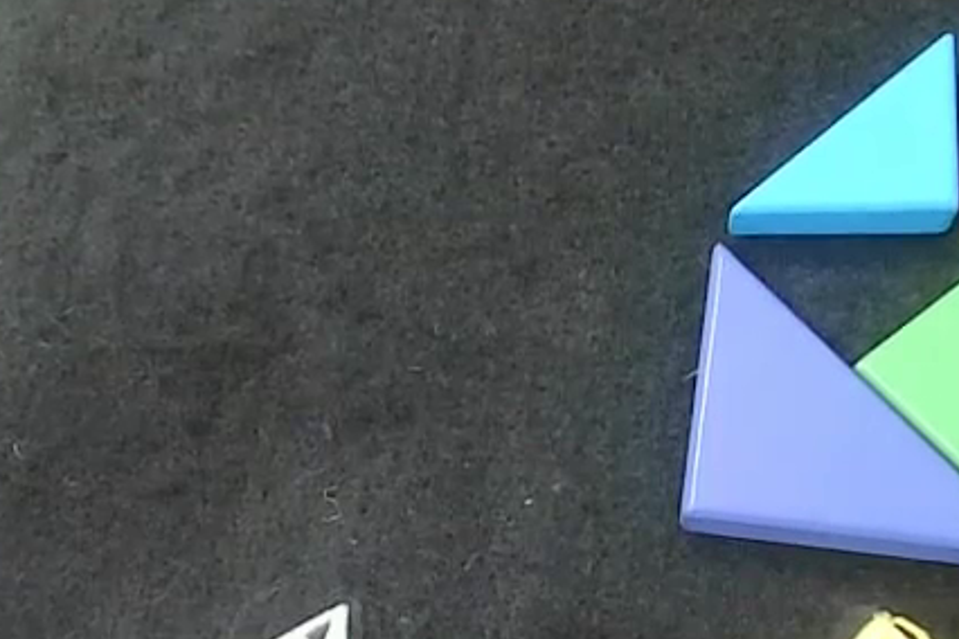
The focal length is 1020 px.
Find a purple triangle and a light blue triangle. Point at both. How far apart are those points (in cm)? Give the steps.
Purple triangle: pixel (795, 460), depth ≈ 14.7 cm
Light blue triangle: pixel (874, 156), depth ≈ 16.2 cm
Offset across the image ≈ 5.1 cm
Depth offset = 16.2 - 14.7 = 1.5 cm
Distance = sqrt(offset across the image^2 + depth offset^2) = sqrt(5.1^2 + 1.5^2) = 5.3 cm
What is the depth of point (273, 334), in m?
0.185
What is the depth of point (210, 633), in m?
0.168
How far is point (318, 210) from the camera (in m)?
0.192
